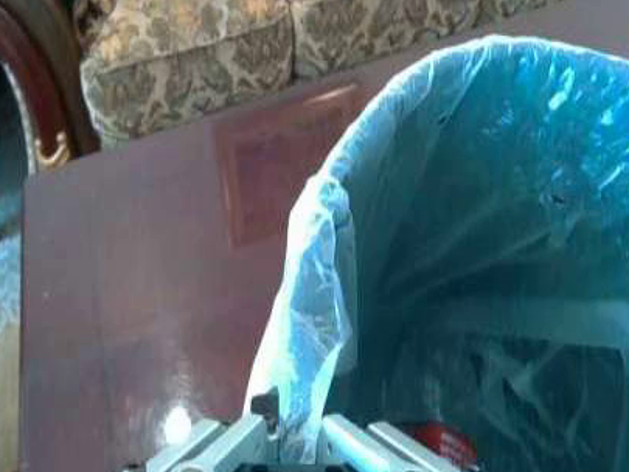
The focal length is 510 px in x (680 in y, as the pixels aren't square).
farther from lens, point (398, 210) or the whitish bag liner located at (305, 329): Point (398, 210).
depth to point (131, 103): 1165 millimetres.
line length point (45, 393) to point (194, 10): 832 millimetres.
